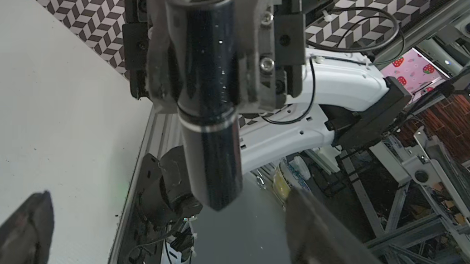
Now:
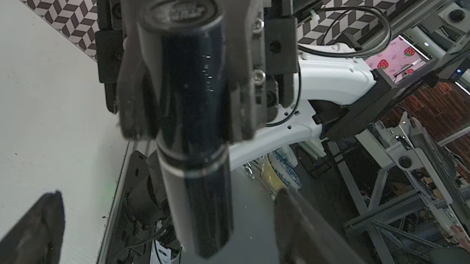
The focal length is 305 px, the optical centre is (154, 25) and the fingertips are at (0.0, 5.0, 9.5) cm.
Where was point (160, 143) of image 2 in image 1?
[182, 103]
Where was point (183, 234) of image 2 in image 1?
[200, 184]
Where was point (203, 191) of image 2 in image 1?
[215, 144]
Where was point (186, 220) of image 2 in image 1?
[203, 169]
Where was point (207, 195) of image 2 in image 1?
[218, 148]
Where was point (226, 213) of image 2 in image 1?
[235, 169]
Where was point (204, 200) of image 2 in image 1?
[216, 152]
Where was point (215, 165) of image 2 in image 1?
[226, 123]
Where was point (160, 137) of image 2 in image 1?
[183, 94]
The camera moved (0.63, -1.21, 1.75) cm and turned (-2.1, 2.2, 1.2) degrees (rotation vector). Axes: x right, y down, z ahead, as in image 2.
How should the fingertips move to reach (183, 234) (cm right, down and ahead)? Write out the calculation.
Match in image 1: (200, 184)
Lens distortion: small
Corrected for the turn = (200, 184) rotated by (2.1, -2.2, -1.2) degrees = (190, 168)
Disparity in y = 168 - 234 = -66 px
Pixels from centre = 168 - 25 = 143 px
Depth = (focal length * move down - pixels from centre * move ahead) / disparity = (305 * (-1.21) - 143 * 1.75) / (-66) = (-369.05 - 250.25) / (-66) = -619.3 / (-66) = 9.4 cm
Right of the camera ~ 0.8 cm
Down from the camera ~ 6.0 cm
From the fingertips = (right, down, depth) - fingertips = (0.8, 6.0, 9.4) - (0.0, 5.0, 9.5) = (0.8, 1.0, -0.1) cm
Is that point where the fingertips would close? yes
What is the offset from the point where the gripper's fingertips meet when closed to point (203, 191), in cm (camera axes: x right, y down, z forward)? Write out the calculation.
Match in image 1: (215, 144)
Lens distortion: small
Corrected for the turn = (215, 144) rotated by (2.1, -2.2, -1.2) degrees = (204, 129)
Disparity in y = 129 - 191 = -62 px
Pixels from centre = 129 - 25 = 104 px
Depth = (focal length * move down - pixels from centre * move ahead) / disparity = (305 * (-1.21) - 104 * 1.75) / (-62) = (-369.05 - 182) / (-62) = -551.05 / (-62) = 8.9 cm
Right of the camera ~ 1.4 cm
Down from the camera ~ 4.5 cm
From the fingertips = (right, down, depth) - fingertips = (1.4, 4.5, 8.9) - (0.0, 5.0, 9.5) = (1.4, -0.5, -0.6) cm
Is that point where the fingertips would close? yes
